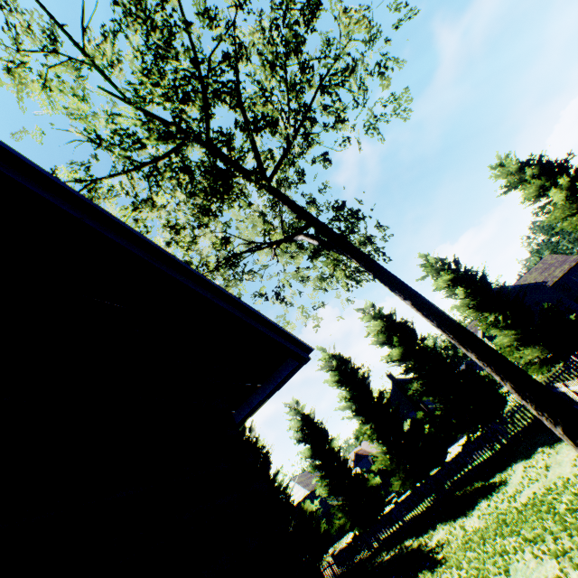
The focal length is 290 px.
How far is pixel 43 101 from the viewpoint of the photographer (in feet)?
35.4

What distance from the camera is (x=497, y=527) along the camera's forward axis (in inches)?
336

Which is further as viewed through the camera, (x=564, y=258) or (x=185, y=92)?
(x=564, y=258)

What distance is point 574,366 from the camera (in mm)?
15453

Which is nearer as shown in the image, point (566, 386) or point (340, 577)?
point (566, 386)

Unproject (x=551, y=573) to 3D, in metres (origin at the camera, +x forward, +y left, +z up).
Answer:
(5.39, -4.90, -5.32)

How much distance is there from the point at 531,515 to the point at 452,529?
16.5 feet

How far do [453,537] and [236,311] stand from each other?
43.9ft

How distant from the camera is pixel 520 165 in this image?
2231 centimetres

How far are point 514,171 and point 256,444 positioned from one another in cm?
2987

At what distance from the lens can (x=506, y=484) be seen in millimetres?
11219

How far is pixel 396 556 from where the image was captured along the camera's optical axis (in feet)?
44.3

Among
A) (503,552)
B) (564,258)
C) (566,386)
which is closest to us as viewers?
(503,552)

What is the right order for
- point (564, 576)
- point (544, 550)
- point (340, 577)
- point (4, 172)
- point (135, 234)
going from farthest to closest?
point (340, 577)
point (544, 550)
point (564, 576)
point (135, 234)
point (4, 172)

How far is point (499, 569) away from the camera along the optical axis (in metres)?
6.70

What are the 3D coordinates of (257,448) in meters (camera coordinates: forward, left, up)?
(23.78, 2.56, -13.12)

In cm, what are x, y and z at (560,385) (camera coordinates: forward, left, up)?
(1100, -1033, -366)

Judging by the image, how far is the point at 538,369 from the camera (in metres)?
18.0

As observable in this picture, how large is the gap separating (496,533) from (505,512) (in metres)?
1.18

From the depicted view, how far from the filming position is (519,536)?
7164mm

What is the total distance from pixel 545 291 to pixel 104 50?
49851 mm

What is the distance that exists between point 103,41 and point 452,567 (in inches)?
847
